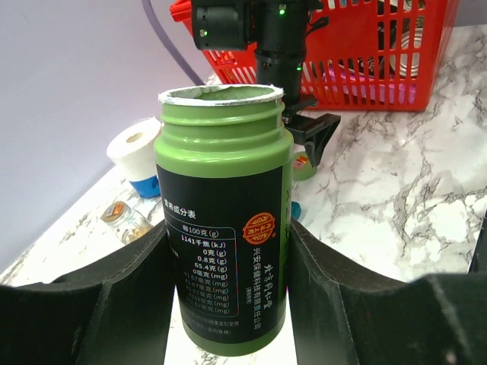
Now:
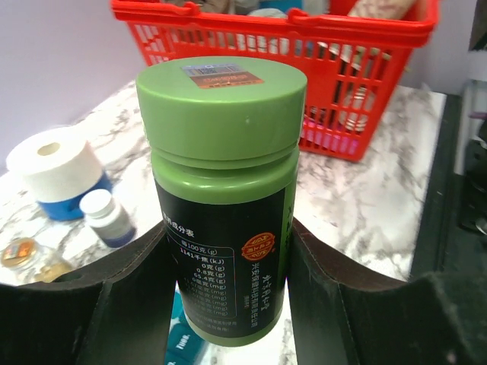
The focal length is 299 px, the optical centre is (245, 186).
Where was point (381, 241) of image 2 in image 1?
[451, 184]
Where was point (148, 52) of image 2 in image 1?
hidden
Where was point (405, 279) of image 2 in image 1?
[478, 221]
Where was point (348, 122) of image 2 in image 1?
[401, 66]
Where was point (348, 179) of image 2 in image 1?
[412, 130]
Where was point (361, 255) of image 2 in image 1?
[426, 200]
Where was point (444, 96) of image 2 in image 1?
out of view
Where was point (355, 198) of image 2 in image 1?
[419, 146]
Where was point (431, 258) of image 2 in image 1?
out of view
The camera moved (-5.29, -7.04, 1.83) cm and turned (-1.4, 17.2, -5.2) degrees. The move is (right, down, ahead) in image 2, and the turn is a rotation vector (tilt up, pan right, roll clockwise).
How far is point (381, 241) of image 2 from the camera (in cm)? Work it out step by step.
In image 1: (451, 184)
Lens distortion: small
Corrected for the turn = (451, 184) rotated by (1.4, -17.2, 5.2) degrees = (338, 190)
Parallax in y = 190 - 241 = -51 px
Pixels from centre = 190 - 186 = 4 px
Depth = (focal length × move down - pixels from centre × move ahead) / parallax = (299 × (-7.04) - 4 × 1.83) / (-51) = (-2104.96 - 7.32) / (-51) = -2112.28 / (-51) = 41.4 cm
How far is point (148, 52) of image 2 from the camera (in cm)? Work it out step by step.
In image 1: hidden, so can't triangulate
Estimated depth ≈ 48.4 cm
